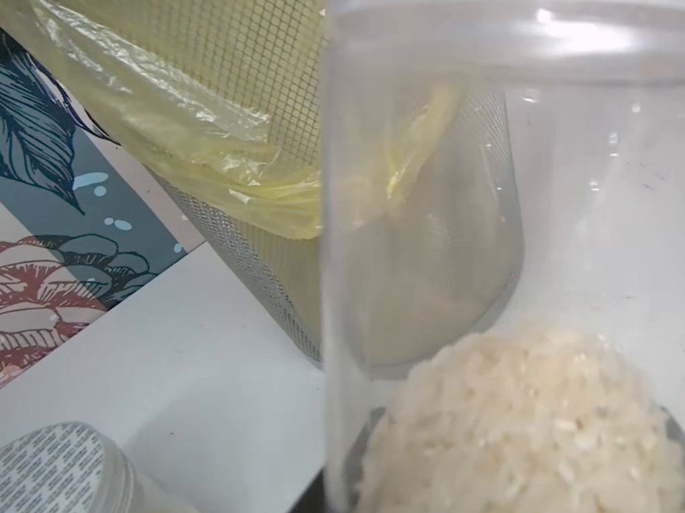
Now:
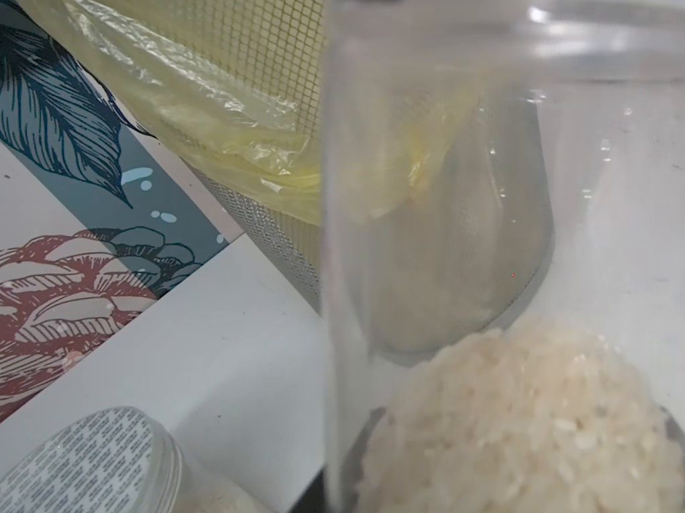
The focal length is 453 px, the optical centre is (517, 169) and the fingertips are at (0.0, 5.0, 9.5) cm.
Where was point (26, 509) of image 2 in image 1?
out of view
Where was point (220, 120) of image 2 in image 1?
[190, 130]
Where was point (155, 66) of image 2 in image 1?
[126, 73]
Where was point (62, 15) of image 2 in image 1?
[28, 19]
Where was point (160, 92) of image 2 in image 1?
[128, 99]
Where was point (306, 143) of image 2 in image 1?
[277, 155]
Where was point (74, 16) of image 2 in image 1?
[42, 21]
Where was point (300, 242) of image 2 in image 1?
[266, 254]
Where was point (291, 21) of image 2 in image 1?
[268, 35]
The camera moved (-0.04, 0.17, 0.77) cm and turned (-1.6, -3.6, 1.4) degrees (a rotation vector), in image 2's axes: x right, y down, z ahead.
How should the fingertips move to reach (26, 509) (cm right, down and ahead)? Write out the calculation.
Match in image 1: out of view, so can't triangulate
Estimated depth ≈ 18.6 cm
Right of the camera ≈ -20.2 cm
Down from the camera ≈ 13.1 cm
Offset = (right, down, depth) - fingertips = (-20.2, 13.1, 18.6) - (0.0, 5.0, 9.5) = (-20.2, 8.1, 9.1) cm
Would closing now pinch that exact spot? no
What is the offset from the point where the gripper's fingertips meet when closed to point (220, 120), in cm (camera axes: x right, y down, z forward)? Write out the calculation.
Match in image 1: (190, 130)
Lens distortion: small
Without the rotation = (190, 130) rotated by (1.6, 3.6, -1.4) degrees = (230, 126)
Disparity in x = 230 - 220 = 10 px
Pixels from centre = 230 - 517 = -287 px
Depth = (focal length × move right - pixels from centre × move ahead) / disparity = (453 × (-0.04) - (-287) × 0.77) / 10 = (-18.12 - (-220.99)) / 10 = 202.87 / 10 = 20.3 cm
Right of the camera = (x - centre x) × depth / focal length = (220 - 517) × 20.3 / 453 = -13.3 cm
Down from the camera = (y - centre y) × depth / focal length = (120 - 169) × 20.3 / 453 = -2.2 cm
Offset = (right, down, depth) - fingertips = (-13.3, -2.2, 20.3) - (0.0, 5.0, 9.5) = (-13.3, -7.2, 10.8) cm
Would closing now pinch that exact spot? no
